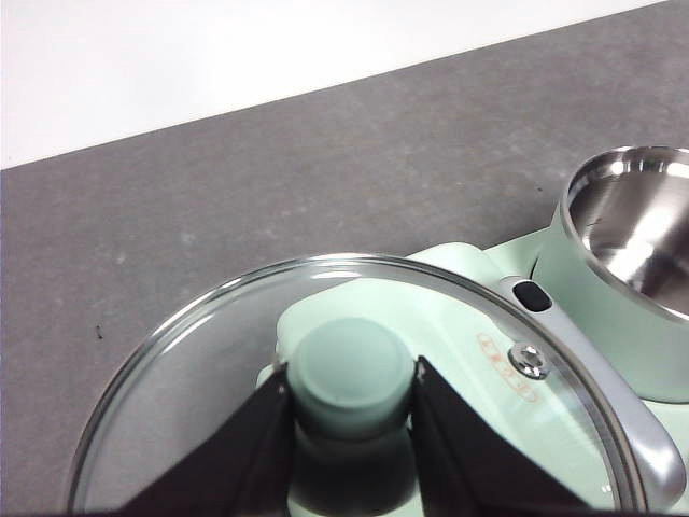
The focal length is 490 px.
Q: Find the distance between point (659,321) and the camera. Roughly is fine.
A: About 11 in.
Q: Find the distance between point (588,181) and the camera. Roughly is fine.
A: About 13 in.
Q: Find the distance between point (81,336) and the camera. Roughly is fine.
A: About 16 in.
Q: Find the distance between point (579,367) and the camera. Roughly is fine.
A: About 6 in.
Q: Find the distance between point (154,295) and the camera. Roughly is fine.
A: About 17 in.
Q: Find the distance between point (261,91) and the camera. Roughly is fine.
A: About 25 in.
